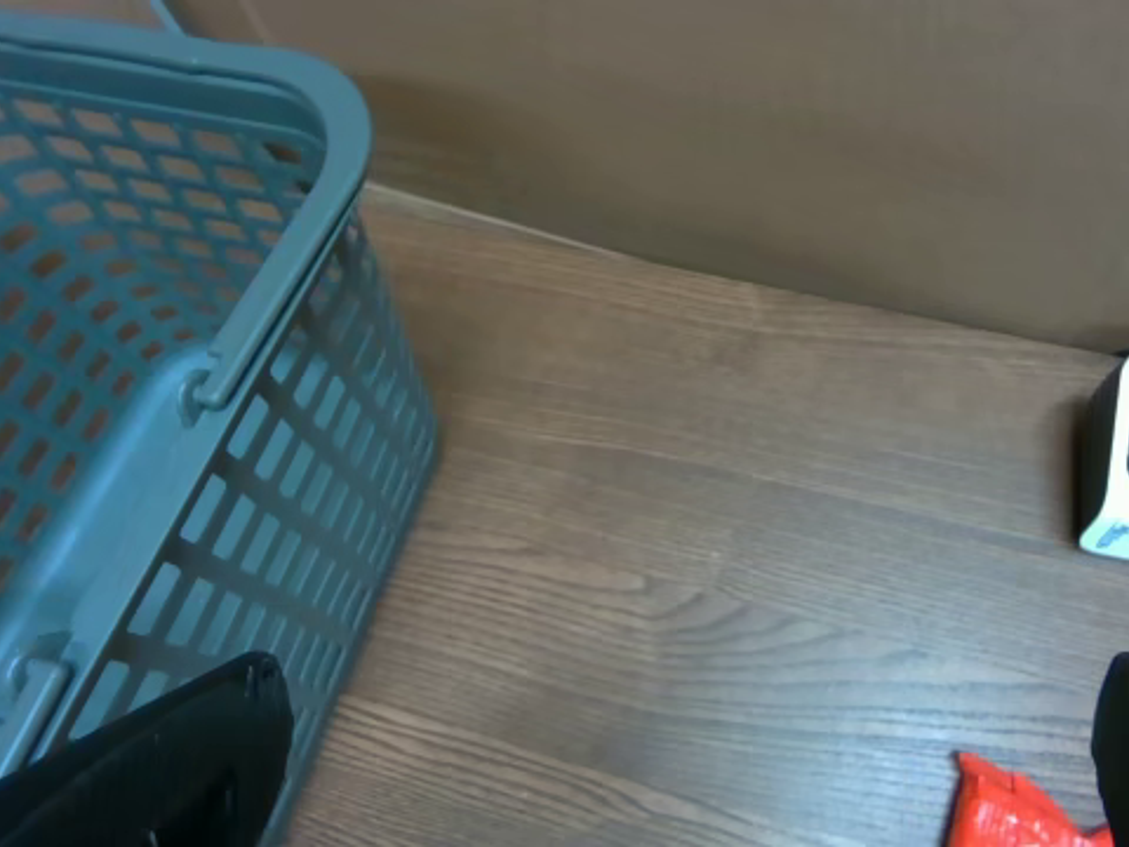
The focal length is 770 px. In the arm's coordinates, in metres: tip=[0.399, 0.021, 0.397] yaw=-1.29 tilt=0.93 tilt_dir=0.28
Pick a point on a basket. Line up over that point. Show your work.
Basket: pixel (184, 424)
Spot straight below the gripper: (679, 795)
Gap right in the image ~ -0.175 m
Gap up in the image ~ 0.110 m
Image right, in the arm's axes = (cos(yaw), sin(yaw)) = (cos(-1.29), sin(-1.29)) = (0.277, -0.961)
Image up, in the arm's axes = (-sin(yaw), cos(yaw)) = (0.961, 0.277)
Move = gap right * image right + gap up * image up = -0.175 * (0.277, -0.961) + 0.110 * (0.961, 0.277) = (0.057, 0.199) m
Target = tip + move = (0.399, 0.021) + (0.057, 0.199) = (0.456, 0.220) m
Length of the move = sqrt(0.057**2 + 0.199**2) = 0.207 m
Lined up before the move (within 0.02 m)? 0.207 >= 0.02, so no
